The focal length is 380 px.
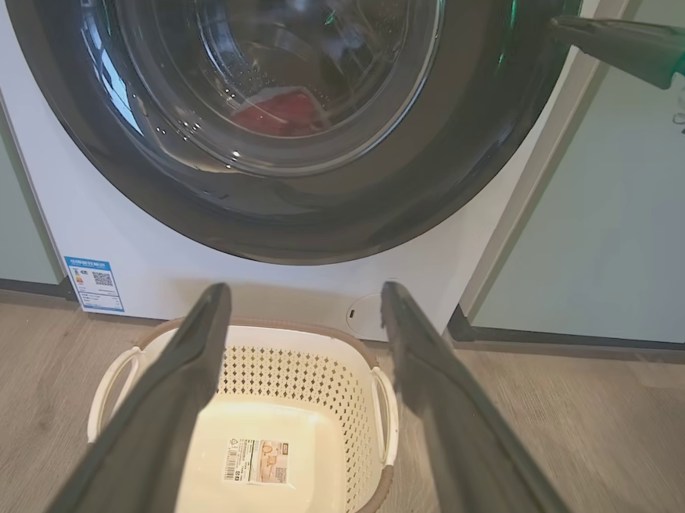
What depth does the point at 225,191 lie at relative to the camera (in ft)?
1.473

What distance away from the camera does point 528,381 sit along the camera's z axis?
0.699 meters

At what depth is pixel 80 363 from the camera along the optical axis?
593 millimetres

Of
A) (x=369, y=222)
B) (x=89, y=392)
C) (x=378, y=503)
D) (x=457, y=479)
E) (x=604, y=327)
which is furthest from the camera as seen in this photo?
(x=604, y=327)

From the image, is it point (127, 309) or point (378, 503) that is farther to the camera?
point (127, 309)

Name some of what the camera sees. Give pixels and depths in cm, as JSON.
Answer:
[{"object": "red clothes", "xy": [281, 112], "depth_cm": 43.2}, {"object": "washing machine door", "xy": [446, 158], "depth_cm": 41.4}, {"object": "white washing machine", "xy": [77, 228], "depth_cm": 51.2}, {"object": "basket", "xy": [288, 368], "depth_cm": 55.2}, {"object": "blue label", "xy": [93, 283], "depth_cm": 58.4}]

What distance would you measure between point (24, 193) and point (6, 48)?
0.195m

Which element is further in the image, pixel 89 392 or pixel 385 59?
pixel 89 392

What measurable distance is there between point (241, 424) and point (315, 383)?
121 mm

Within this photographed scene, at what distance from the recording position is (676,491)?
1.891 ft

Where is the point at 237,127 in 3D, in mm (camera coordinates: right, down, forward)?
(-124, -151, 441)

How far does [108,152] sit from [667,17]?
596 millimetres

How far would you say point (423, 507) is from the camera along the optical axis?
50.4 centimetres

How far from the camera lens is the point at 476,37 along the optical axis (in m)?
0.354

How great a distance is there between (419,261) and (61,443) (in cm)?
55.4

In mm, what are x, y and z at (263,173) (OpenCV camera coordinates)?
(-92, -96, 438)

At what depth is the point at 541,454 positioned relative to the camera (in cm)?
59.5

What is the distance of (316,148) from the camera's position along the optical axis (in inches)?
17.31
